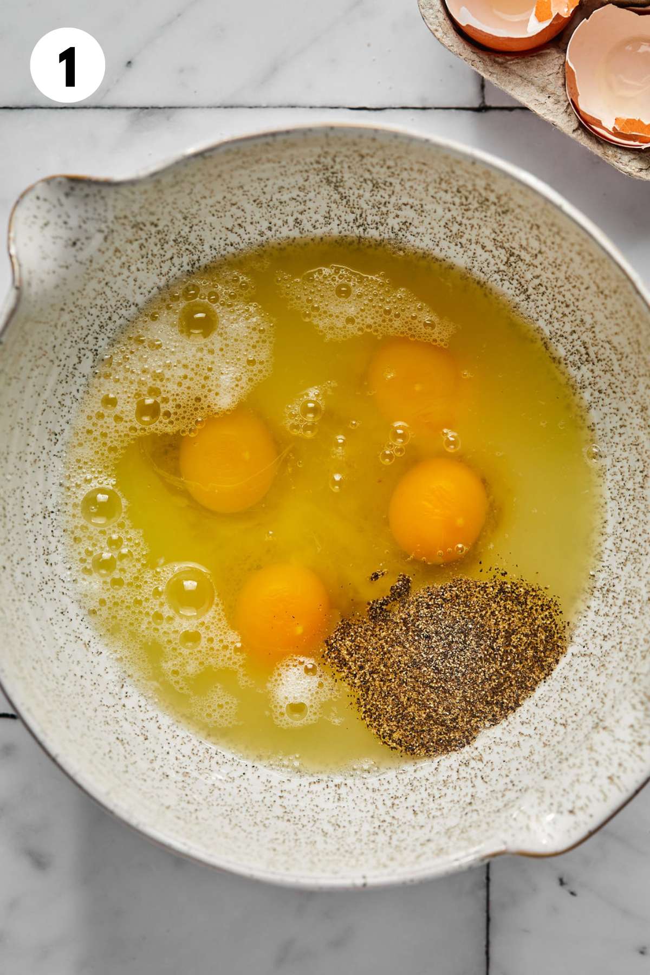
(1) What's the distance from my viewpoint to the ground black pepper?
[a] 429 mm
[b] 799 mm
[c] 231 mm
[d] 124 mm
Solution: [a]
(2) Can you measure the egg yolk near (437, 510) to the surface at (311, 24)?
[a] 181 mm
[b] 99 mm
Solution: [a]
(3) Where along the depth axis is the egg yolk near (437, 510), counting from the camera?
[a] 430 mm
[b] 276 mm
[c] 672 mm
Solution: [a]
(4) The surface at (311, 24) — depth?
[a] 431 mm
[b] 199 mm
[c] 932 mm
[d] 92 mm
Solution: [a]
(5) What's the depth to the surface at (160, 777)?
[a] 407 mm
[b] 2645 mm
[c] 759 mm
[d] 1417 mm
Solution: [a]
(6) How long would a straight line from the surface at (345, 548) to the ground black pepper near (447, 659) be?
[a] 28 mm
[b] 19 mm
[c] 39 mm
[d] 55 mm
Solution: [d]
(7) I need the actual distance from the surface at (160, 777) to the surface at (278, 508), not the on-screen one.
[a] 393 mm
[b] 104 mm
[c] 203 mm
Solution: [b]
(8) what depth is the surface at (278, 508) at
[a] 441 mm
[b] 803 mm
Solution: [a]
